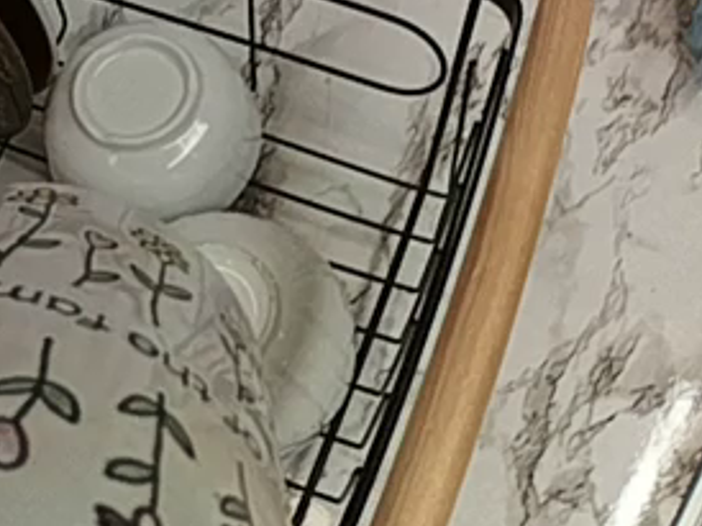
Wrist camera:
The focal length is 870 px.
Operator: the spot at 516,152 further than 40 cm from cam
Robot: No.
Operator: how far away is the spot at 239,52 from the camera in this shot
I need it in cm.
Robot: Maybe 47.7 cm.
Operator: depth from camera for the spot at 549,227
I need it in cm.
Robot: About 45.0 cm from the camera.
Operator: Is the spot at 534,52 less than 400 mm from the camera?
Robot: Yes.
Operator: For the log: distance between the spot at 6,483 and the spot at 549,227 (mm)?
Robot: I'd say 405 mm.
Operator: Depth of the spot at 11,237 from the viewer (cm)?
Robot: Somewhere near 11.4 cm.
